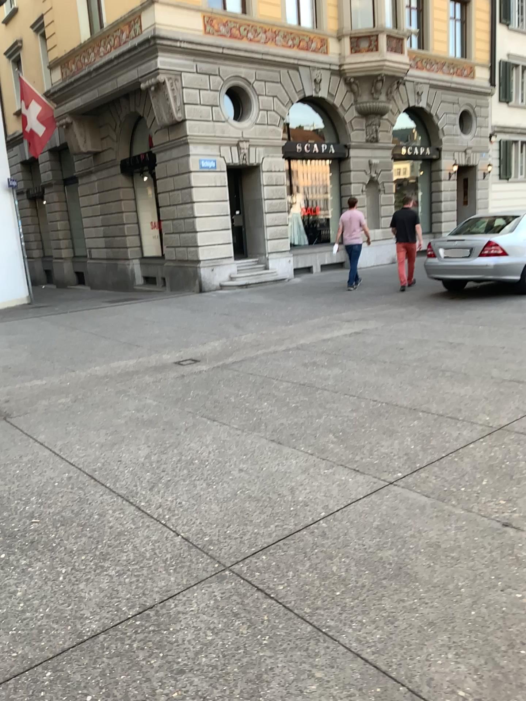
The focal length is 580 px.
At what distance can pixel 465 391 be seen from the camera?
468cm

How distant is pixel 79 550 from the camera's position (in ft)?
9.14

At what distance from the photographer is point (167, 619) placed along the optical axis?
2.24m

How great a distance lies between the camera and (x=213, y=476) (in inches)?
138

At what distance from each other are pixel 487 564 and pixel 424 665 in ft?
2.16

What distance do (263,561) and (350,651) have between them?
65 centimetres

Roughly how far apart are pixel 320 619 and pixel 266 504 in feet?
3.19

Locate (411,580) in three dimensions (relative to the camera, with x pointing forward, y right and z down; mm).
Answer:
(2338, 587, 929)

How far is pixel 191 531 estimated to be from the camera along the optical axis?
2.86m

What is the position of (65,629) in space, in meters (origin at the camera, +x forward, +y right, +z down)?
(2.23, -0.76, 1.07)

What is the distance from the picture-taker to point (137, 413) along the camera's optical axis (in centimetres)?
488

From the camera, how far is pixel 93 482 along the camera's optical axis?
3.56m

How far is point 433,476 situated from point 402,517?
511 mm

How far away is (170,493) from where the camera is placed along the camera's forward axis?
3.31 m

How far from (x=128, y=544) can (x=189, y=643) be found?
79 cm

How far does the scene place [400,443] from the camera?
12.4ft

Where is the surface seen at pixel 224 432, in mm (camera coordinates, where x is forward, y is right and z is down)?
(4258, -287, 614)
